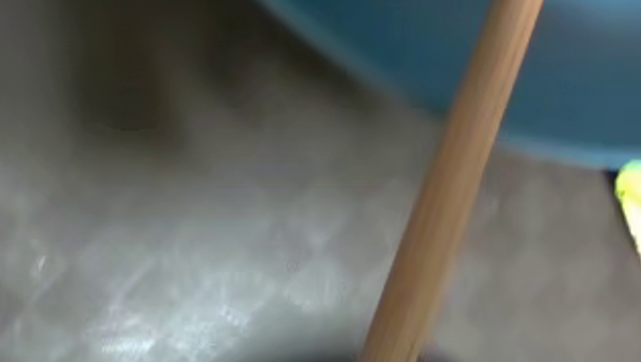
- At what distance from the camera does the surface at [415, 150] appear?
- It's roughly 15 cm from the lens.
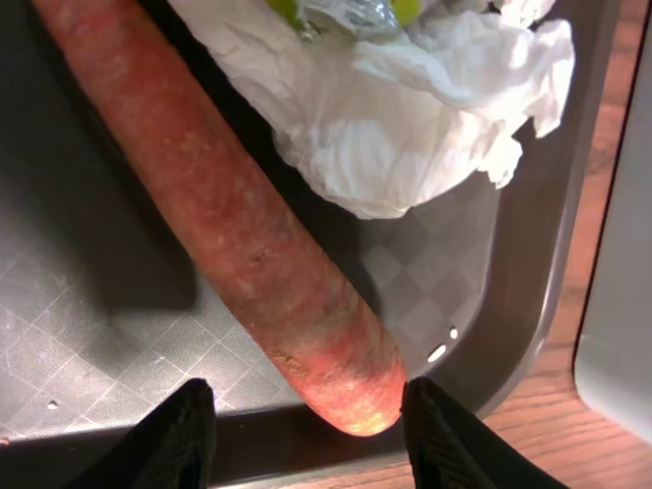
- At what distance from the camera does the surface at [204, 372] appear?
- It's roughly 12 cm from the lens.
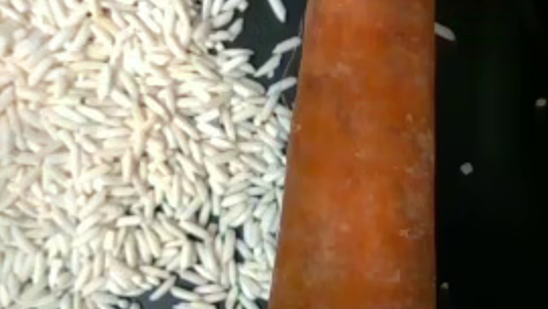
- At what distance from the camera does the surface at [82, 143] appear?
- It's roughly 13 cm from the lens.
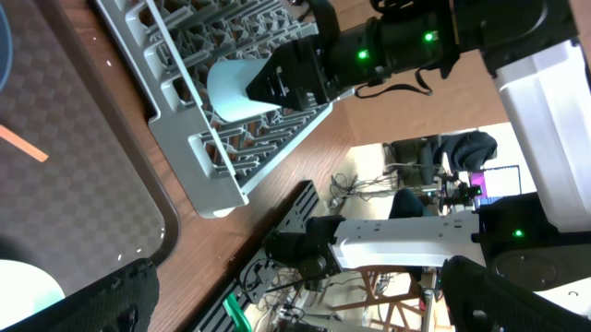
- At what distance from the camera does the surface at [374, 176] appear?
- It's roughly 332 cm from the lens.
